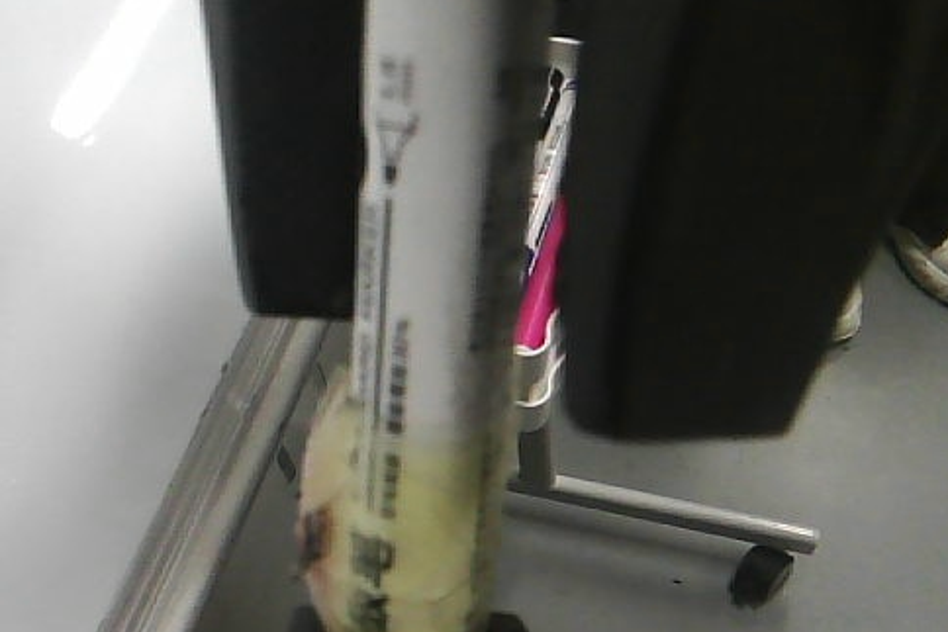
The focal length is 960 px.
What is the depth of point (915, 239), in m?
1.105
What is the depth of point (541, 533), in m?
1.046
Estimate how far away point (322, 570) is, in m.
0.098
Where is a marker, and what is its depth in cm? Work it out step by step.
Location: (426, 370)
Opposite edges: (312, 429), (508, 454)
Apparent size = √((508 - 312)² + (454 - 429)²) = 198 px
Physical size ≈ 1.9 cm
Depth = focal length · physical size / apparent size = 960 · 1.9 / 198 = 9.2 cm
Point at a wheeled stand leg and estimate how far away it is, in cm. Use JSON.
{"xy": [741, 568], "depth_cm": 99.7}
